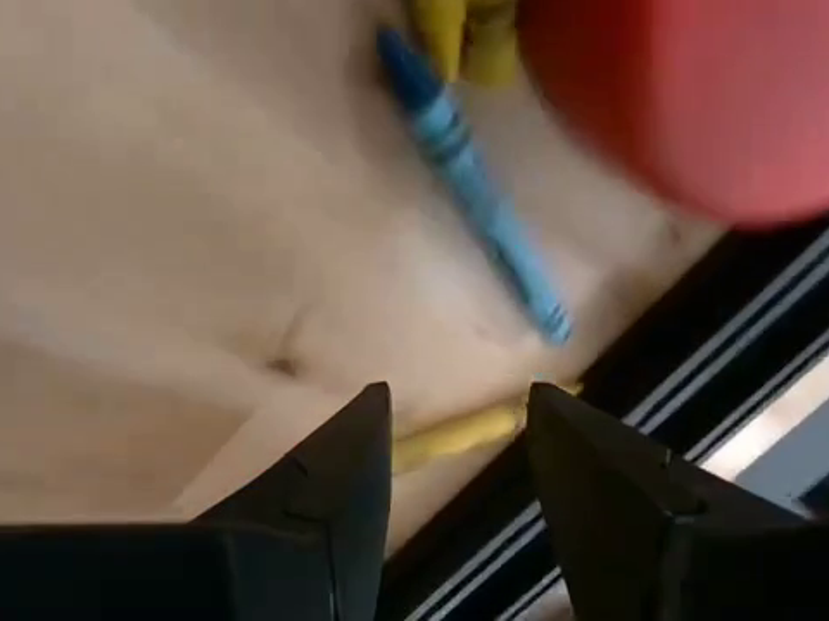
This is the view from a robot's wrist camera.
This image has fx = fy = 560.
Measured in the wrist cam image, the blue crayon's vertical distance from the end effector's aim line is 5.0 cm up.
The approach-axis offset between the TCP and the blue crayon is 1.4 cm.
